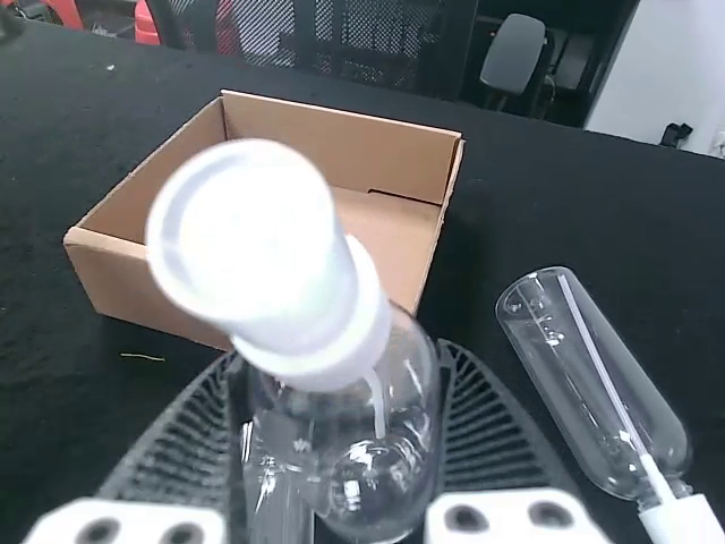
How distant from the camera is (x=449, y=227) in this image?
303 millimetres

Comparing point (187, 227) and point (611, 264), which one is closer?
point (187, 227)

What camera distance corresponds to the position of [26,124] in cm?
37.9

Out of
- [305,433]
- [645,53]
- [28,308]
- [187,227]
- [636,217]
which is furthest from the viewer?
[645,53]

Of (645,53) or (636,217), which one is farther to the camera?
(645,53)

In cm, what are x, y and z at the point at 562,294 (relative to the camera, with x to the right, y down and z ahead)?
(9.2, 1.2, 22.9)

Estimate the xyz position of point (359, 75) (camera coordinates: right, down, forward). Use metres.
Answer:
(0.004, -0.237, 0.640)

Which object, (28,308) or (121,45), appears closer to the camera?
(28,308)

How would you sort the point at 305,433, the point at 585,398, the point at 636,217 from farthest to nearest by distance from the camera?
1. the point at 636,217
2. the point at 585,398
3. the point at 305,433

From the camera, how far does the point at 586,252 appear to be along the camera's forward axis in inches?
11.45

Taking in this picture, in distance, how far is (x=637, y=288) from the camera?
27.4 centimetres

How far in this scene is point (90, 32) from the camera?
0.491 metres

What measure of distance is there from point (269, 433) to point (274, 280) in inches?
2.14

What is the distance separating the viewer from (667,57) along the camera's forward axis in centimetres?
117.0

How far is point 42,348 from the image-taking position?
23.6 centimetres

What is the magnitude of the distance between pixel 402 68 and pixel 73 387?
0.517 m

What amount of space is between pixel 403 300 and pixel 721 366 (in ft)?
0.498

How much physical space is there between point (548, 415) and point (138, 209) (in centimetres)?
22.1

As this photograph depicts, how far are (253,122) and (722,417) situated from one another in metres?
0.293

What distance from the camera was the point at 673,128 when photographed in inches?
45.92

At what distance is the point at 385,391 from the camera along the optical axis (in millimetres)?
106

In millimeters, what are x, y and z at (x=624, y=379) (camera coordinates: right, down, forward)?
(107, 45, 206)

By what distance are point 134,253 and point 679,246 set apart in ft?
0.947
